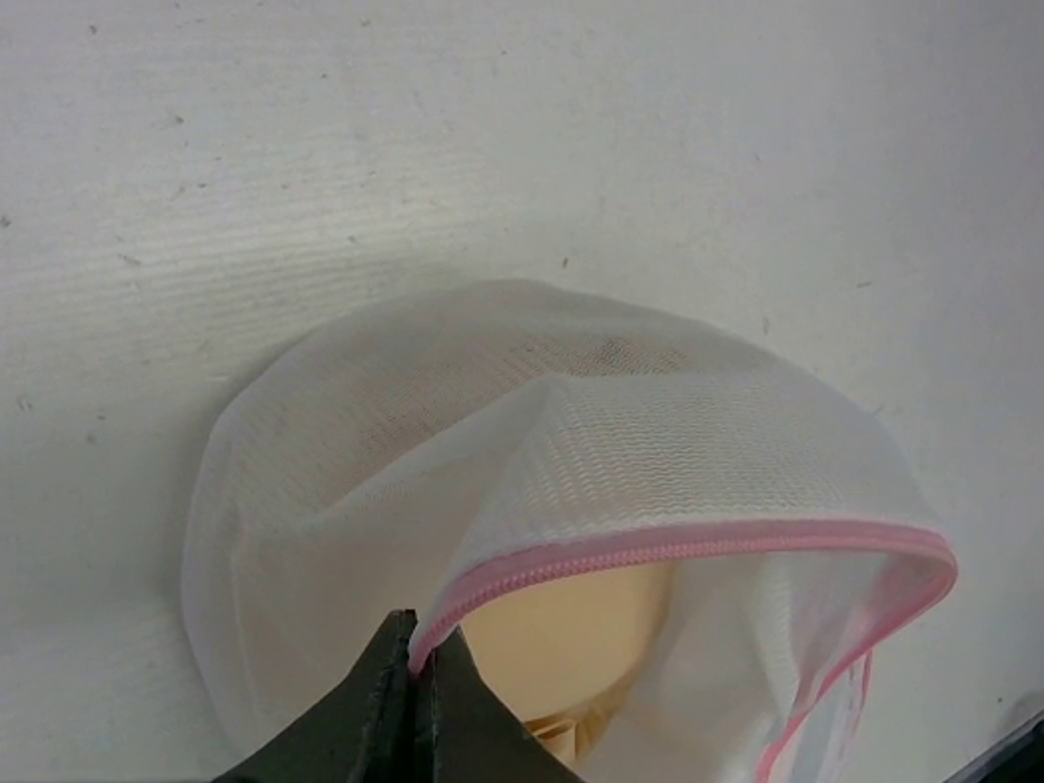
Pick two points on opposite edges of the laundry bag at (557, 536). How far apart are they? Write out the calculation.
Physical size ≈ 19.3 cm
Edges: (197, 493), (952, 584)
Size in the image = √((952 - 197)² + (584 - 493)²) = 760 px
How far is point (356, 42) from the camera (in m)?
0.23
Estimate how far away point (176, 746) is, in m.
0.23
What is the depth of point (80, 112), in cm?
19.9
